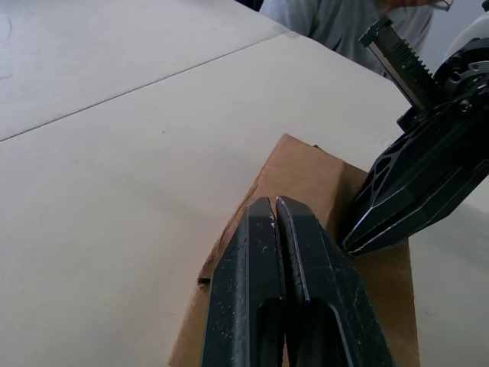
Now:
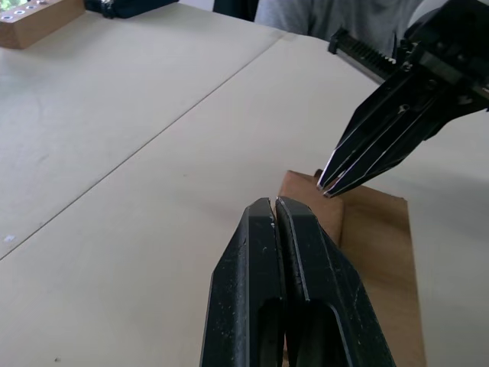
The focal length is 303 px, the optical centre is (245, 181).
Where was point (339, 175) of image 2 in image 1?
moved
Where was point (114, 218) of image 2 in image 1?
[76, 157]
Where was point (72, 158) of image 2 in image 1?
[39, 88]
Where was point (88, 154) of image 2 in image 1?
[58, 88]
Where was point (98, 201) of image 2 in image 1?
[60, 137]
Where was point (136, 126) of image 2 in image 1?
[119, 73]
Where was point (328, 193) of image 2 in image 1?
moved
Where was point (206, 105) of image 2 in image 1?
[198, 72]
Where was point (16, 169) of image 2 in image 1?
out of view
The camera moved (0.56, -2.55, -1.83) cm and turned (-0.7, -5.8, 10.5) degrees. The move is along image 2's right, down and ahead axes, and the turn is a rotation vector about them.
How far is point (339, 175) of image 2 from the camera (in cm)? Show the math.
In image 1: it moved, so can't triangulate
Estimated depth: about 13.2 cm
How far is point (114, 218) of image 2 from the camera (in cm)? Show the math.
In image 1: (76, 157)
Lens distortion: small
Corrected for the turn = (76, 157) rotated by (0.7, 5.8, -10.5) degrees = (112, 182)
Parallax in y = 182 - 218 = -36 px
Pixels from centre = 182 - 181 = 1 px
Depth = (focal length * move down - pixels from centre * move ahead) / parallax = (303 * (-2.55) - 1 * (-1.83)) / (-36) = (-772.65 - (-1.83)) / (-36) = -770.82 / (-36) = 21.4 cm
